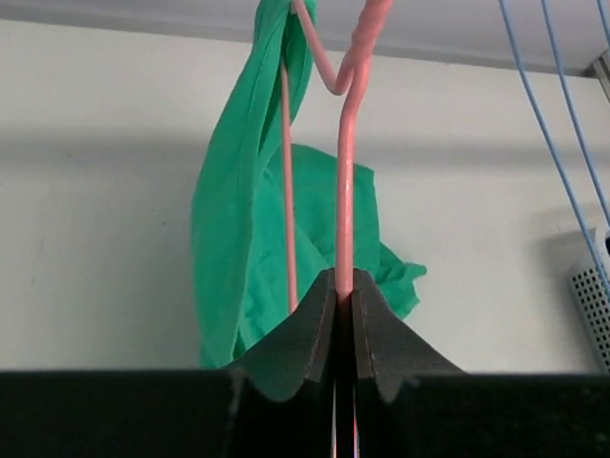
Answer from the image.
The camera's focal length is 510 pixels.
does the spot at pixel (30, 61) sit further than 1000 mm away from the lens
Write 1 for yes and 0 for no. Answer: 0
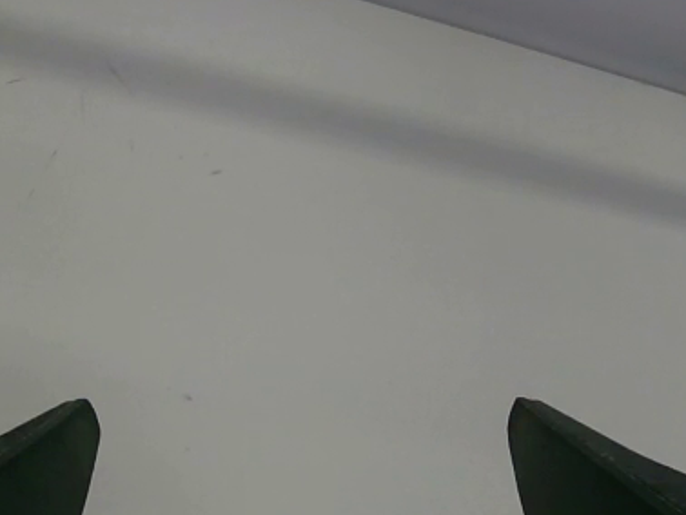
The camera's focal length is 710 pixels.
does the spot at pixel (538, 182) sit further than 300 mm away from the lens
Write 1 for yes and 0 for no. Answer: 1
